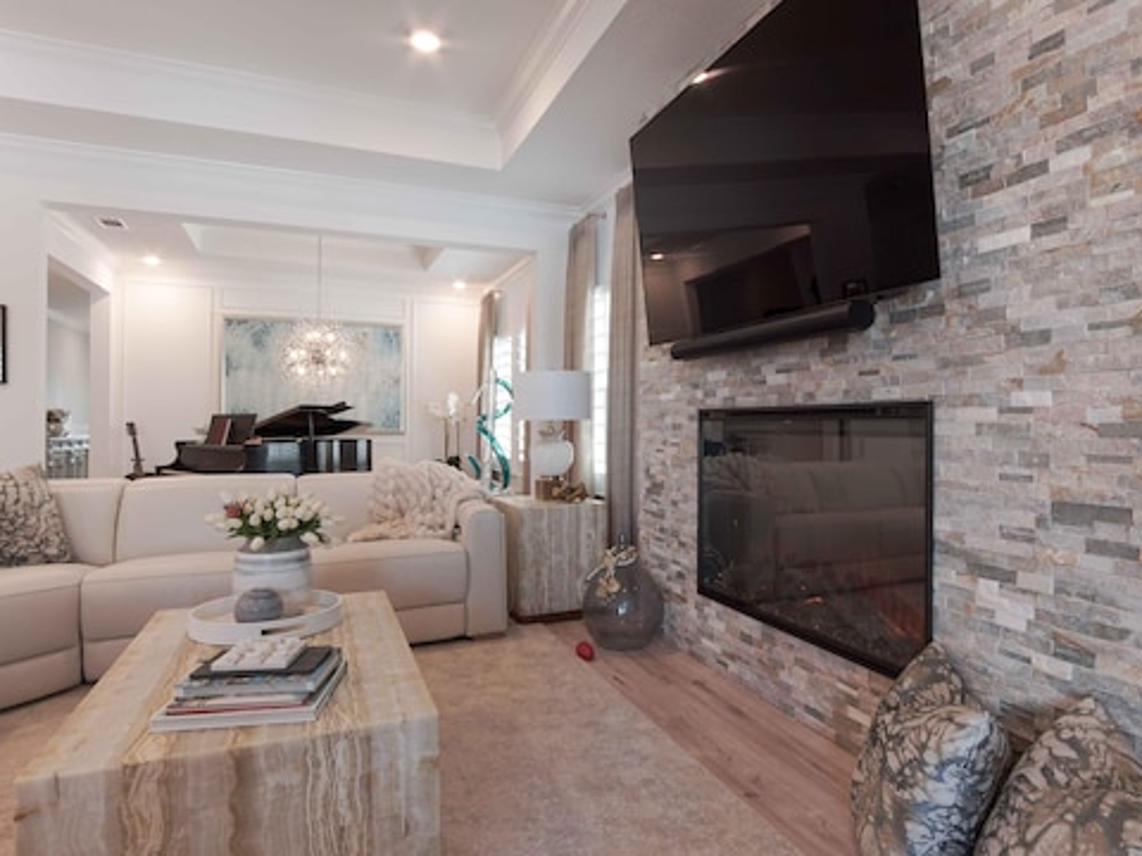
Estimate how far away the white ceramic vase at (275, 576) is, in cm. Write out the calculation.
Endpoints: (232, 577), (311, 577)
Physical span ~ 25.1 cm
Span in the image = 311 - 232 = 79 px
Focal length ~ 730 px
Distance = focal length * physical span / span in the image = 730 * 25.1 / 79 = 231.9 cm
